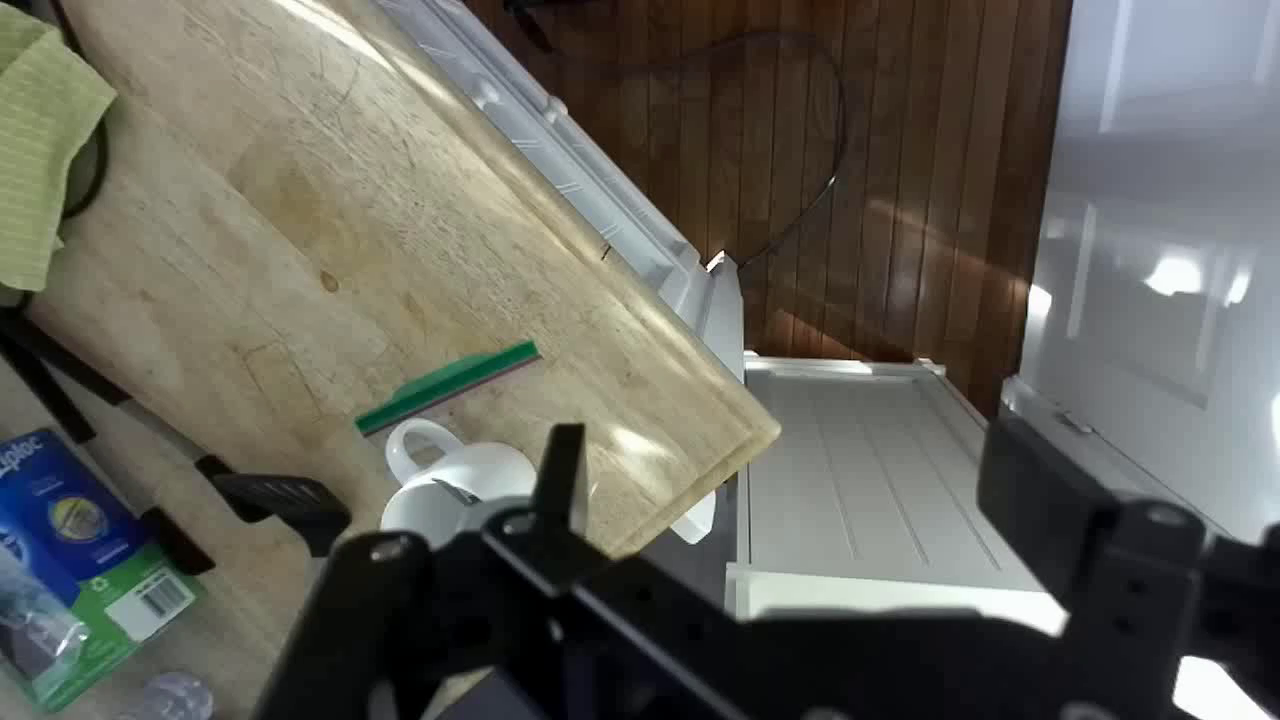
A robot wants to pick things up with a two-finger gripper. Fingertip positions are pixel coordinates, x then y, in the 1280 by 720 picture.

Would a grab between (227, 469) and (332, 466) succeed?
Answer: Yes

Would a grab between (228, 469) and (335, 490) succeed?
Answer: Yes

